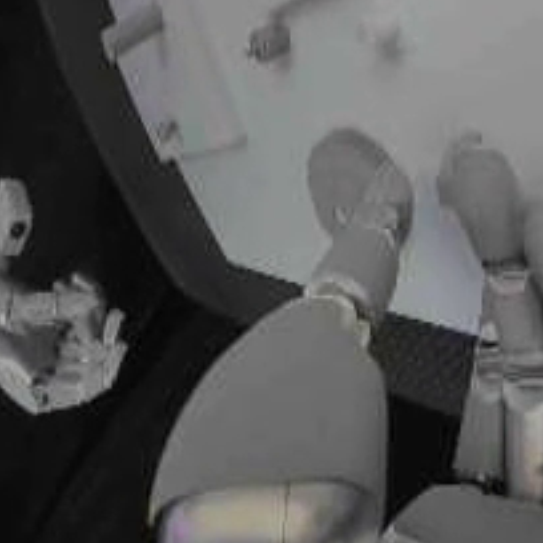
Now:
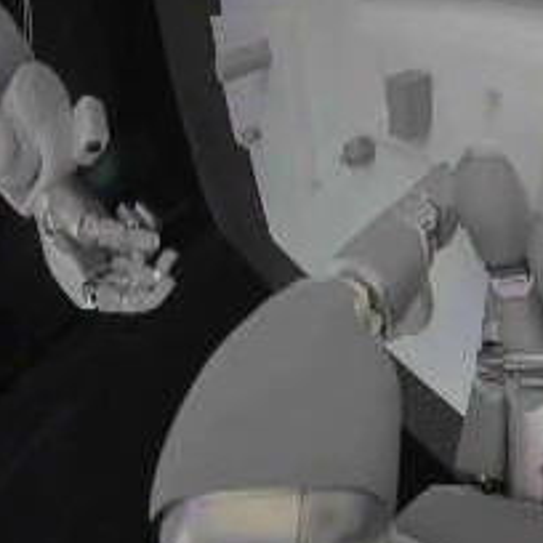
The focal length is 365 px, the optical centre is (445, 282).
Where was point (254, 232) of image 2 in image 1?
[206, 262]
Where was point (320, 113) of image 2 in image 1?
[224, 42]
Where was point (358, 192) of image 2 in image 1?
[284, 110]
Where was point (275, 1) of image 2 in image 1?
out of view
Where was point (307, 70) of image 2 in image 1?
[201, 3]
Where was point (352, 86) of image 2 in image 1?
out of view
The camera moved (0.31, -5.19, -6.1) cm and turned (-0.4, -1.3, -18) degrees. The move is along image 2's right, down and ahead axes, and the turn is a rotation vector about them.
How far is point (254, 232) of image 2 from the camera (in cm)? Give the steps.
In image 1: (206, 262)
Lens distortion: too large to triangulate
Estimated depth ≈ 47.6 cm
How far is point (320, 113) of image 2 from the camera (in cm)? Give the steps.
In image 1: (224, 42)
Lens distortion: too large to triangulate
Estimated depth ≈ 23.2 cm
